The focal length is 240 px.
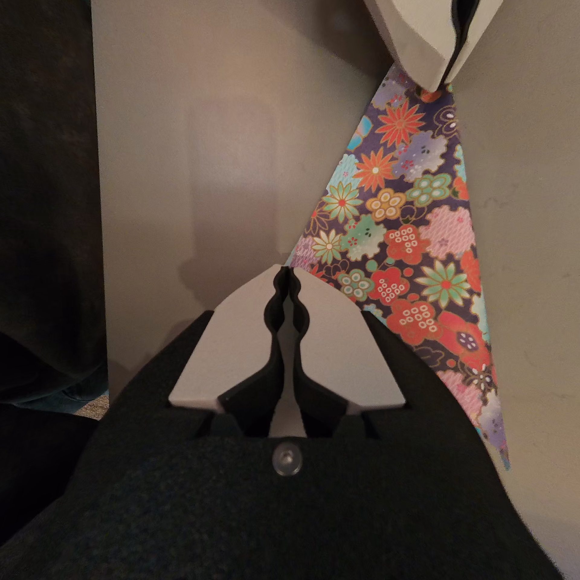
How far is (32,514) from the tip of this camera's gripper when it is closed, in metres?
0.223

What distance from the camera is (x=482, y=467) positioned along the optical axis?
5.2cm

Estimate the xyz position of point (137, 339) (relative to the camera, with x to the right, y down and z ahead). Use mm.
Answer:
(-107, 34, 171)

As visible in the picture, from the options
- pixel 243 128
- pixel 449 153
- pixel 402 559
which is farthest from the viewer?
pixel 243 128

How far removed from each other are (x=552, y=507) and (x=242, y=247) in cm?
24.2

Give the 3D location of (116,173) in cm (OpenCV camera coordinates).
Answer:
(-10.8, -7.2, 15.1)

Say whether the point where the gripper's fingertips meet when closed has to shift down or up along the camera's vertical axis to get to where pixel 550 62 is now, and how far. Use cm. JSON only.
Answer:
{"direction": "up", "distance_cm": 9.2}

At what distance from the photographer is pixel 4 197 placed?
5.16 inches

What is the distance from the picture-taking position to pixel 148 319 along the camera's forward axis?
0.167 m

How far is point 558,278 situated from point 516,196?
4.7 centimetres

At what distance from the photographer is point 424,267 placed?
10.3cm

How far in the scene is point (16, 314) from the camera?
0.495 ft

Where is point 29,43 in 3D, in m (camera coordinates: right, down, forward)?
(-0.140, -0.133, 0.131)

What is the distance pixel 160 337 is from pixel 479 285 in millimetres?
182

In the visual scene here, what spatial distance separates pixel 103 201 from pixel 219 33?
0.117m

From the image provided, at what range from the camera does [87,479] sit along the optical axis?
0.049 meters

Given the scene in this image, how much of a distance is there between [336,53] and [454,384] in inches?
6.33

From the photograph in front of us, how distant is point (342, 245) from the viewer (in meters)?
0.128

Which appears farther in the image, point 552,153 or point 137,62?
point 137,62

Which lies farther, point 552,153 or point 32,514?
point 32,514

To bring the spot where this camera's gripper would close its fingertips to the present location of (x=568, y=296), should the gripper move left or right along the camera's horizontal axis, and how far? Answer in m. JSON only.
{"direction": "right", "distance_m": 0.143}

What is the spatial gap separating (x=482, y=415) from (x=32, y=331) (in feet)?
0.825

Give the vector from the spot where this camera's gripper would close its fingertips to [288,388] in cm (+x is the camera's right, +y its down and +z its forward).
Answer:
(0.0, 7.5, 1.7)

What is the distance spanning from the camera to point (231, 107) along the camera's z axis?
0.134 metres

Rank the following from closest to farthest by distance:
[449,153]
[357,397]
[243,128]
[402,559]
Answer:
[402,559] → [357,397] → [449,153] → [243,128]

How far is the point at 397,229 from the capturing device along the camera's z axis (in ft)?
0.370

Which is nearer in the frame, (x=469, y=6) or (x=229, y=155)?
(x=469, y=6)
